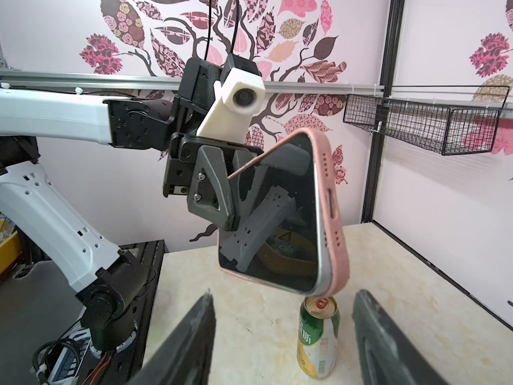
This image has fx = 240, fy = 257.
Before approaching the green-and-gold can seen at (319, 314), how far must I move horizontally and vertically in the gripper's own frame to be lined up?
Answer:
right 5.8 cm / down 27.8 cm
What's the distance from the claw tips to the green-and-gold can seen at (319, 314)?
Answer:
about 33.6 cm
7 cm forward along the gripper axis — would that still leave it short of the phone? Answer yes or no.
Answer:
no
